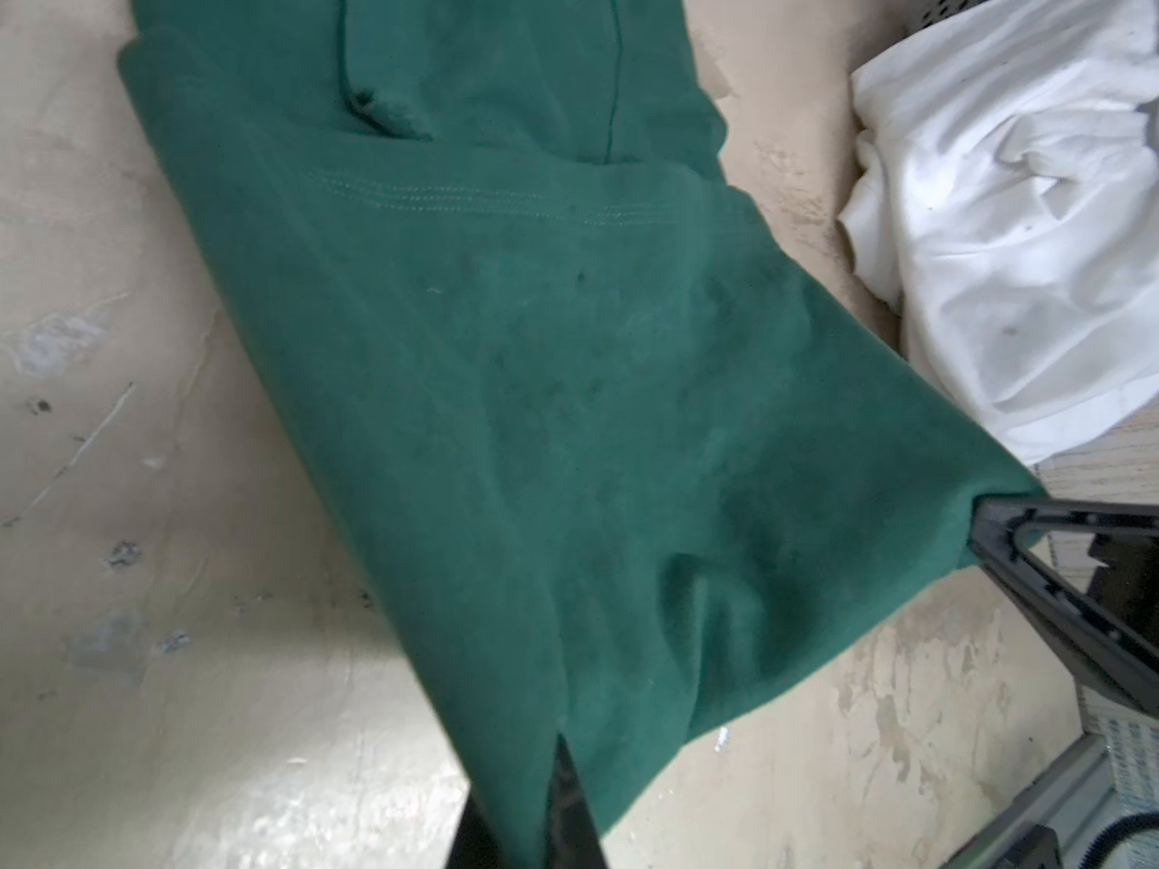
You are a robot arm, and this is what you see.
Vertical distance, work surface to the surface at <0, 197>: 0.0 cm
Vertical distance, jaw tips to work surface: 7.7 cm
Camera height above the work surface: 16.4 cm
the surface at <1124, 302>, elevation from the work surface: 11.0 cm
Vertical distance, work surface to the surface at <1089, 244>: 10.2 cm
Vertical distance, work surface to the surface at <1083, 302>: 9.6 cm
